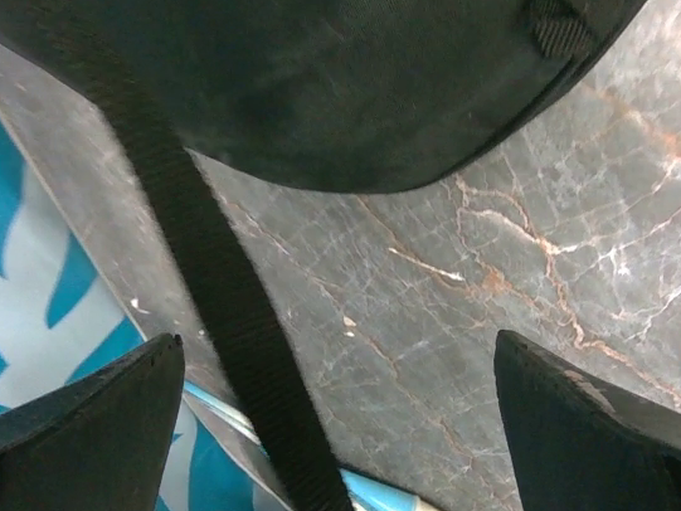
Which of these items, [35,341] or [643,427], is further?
[35,341]

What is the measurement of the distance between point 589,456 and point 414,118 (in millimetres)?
107

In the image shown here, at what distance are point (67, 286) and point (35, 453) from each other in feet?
0.523

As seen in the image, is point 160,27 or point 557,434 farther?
point 160,27

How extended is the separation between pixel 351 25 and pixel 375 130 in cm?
3.2

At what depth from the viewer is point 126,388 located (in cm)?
10.6

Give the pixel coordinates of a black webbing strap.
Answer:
(205, 257)

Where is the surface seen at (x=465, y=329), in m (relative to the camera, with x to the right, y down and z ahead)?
(0.056, 0.033, 0.243)

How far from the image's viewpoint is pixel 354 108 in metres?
0.167

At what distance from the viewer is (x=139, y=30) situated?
7.05 inches

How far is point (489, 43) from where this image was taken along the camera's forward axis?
0.459ft

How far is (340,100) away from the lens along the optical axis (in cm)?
16.7

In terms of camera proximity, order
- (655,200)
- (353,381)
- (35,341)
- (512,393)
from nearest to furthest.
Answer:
(512,393) → (655,200) → (35,341) → (353,381)

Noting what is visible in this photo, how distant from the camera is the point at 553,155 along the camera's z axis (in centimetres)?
18.8

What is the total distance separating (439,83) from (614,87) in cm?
6.1

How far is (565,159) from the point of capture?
0.188 meters

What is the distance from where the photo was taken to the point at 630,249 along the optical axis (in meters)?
0.198

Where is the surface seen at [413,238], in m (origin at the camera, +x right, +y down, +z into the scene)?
(0.030, -0.007, 0.225)
